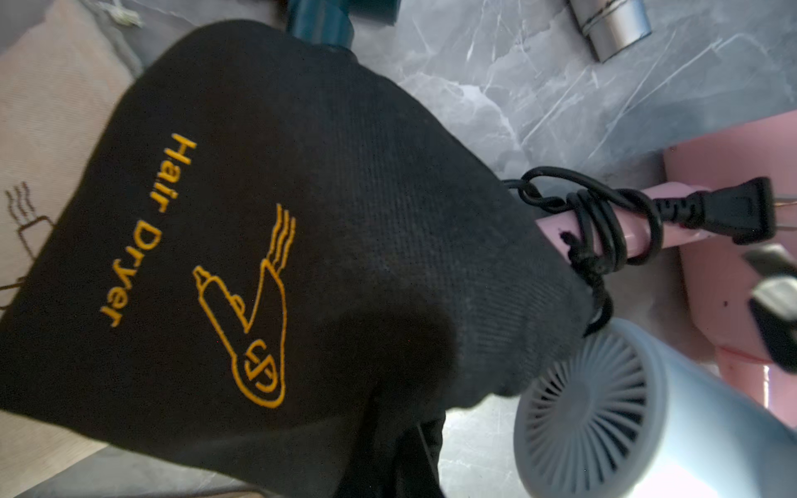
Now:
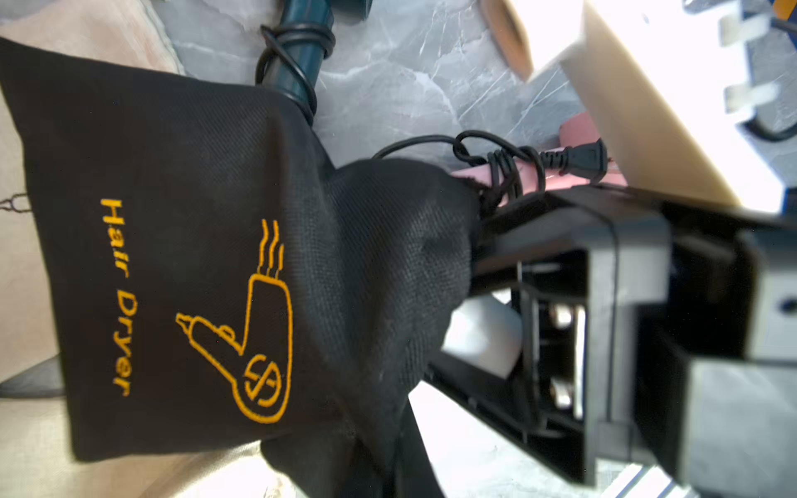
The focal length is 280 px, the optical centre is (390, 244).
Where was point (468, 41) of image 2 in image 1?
[532, 34]
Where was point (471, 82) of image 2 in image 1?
[538, 91]
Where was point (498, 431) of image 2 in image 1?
out of view
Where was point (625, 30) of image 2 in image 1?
out of view
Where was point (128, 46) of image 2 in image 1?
[100, 95]
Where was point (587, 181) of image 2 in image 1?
[728, 238]
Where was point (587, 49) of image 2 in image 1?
moved
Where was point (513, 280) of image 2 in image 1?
moved
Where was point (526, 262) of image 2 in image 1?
moved
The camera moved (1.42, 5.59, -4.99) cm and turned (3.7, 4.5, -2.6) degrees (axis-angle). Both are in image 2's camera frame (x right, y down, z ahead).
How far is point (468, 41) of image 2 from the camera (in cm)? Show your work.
Match in image 1: (532, 34)
Lens distortion: small, but non-square pixels can throw off triangulation
Estimated depth ≈ 24.7 cm
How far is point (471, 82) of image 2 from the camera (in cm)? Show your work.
Match in image 1: (538, 91)
Lens distortion: small, but non-square pixels can throw off triangulation
Estimated depth ≈ 24.6 cm
